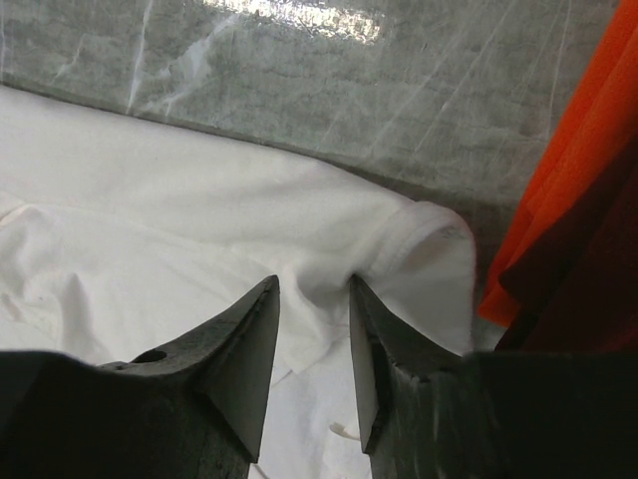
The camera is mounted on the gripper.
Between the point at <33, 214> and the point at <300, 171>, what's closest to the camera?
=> the point at <300, 171>
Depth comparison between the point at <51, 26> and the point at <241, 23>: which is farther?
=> the point at <51, 26>
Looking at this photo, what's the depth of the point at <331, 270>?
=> 16cm
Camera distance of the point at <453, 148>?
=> 13cm
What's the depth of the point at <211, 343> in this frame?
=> 8cm
